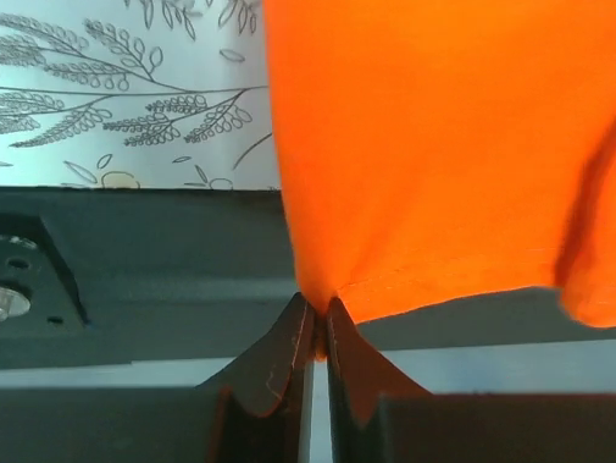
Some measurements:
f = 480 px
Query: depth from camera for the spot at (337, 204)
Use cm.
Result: 14 cm
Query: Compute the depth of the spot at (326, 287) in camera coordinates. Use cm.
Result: 15 cm
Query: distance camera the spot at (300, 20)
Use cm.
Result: 10 cm
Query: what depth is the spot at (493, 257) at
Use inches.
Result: 6 in
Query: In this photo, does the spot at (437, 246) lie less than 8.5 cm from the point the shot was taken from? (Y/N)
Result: N
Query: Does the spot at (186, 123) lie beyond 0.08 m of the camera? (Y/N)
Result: Y
